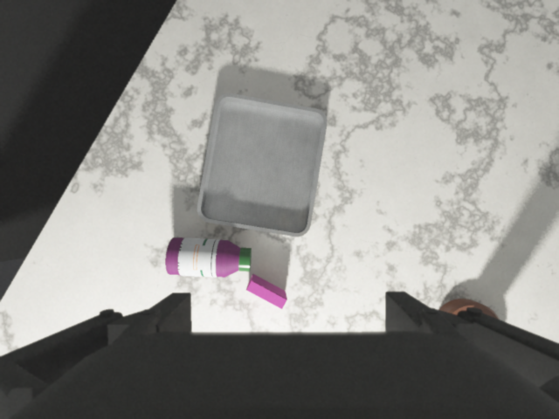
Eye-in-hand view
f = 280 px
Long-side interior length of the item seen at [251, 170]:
16 cm
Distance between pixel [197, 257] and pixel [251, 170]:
13 cm
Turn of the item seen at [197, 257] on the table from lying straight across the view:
3°
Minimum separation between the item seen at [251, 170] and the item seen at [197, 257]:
2 cm
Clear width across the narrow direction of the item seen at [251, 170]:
14 cm
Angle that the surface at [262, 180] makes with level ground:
0°
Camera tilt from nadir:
2°
